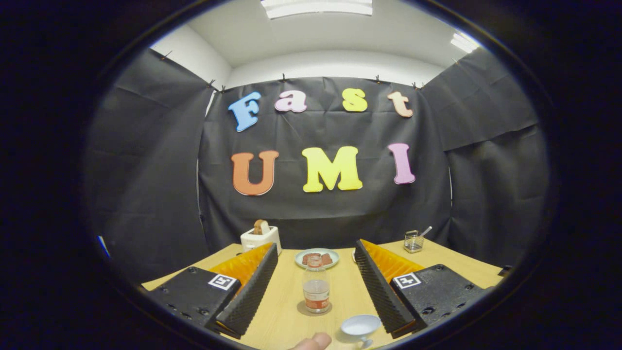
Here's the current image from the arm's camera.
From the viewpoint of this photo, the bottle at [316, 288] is 25.0 cm away.
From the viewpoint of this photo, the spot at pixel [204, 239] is 82.2 cm away.
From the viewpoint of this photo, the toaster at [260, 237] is 57.5 cm away.
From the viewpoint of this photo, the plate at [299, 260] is 59.3 cm away.
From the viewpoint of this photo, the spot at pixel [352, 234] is 84.8 cm away.
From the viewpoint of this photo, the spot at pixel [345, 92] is 101.1 cm away.
